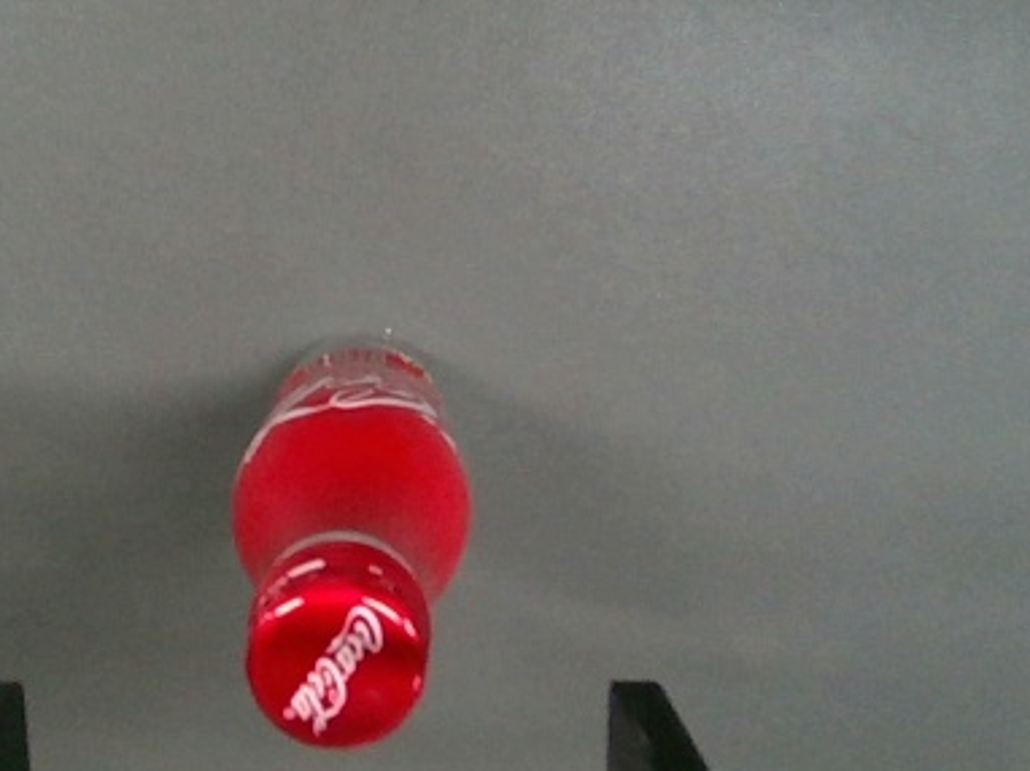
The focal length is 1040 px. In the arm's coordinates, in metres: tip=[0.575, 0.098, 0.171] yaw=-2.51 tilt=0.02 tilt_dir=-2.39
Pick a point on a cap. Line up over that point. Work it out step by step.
Cap: pixel (338, 656)
Spot straight below the gripper: (306, 705)
Error right in the picture ≈ 0.005 m
Error up in the picture ≈ 0.009 m
Picture right, in the arm's axes = (cos(yaw), sin(yaw)) = (cos(-2.51), sin(-2.51)) = (-0.807, -0.590)
Picture up, in the arm's axes = (-sin(yaw), cos(yaw)) = (0.590, -0.807)
Move = error right × picture right + error up × picture up = 0.005 × (-0.807, -0.590) + 0.009 × (0.590, -0.807) = (0.001, -0.010) m
New position = tip + move = (0.575, 0.098) + (0.001, -0.010) = (0.576, 0.088) m
Distance to move = √(0.001² + (-0.010)²) = 0.010 m
Lined up already (within 0.02 m)? 0.010 < 0.02, so yes
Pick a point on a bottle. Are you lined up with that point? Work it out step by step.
Bottle: pixel (349, 489)
Spot straight below the gripper: (306, 705)
Error right in the picture ≈ 0.007 m
Error up in the picture ≈ 0.022 m
Picture right, in the arm's axes = (cos(yaw), sin(yaw)) = (cos(-2.51), sin(-2.51)) = (-0.807, -0.590)
Picture up, in the arm's axes = (-sin(yaw), cos(yaw)) = (0.590, -0.807)
Move = error right × picture right + error up × picture up = 0.007 × (-0.807, -0.590) + 0.022 × (0.590, -0.807) = (0.007, -0.022) m
New position = tip + move = (0.575, 0.098) + (0.007, -0.022) = (0.582, 0.076) m
Distance to move = √(0.007² + (-0.022)²) = 0.023 m
Lined up (within 0.02 m)? 0.023 ≥ 0.02, so no
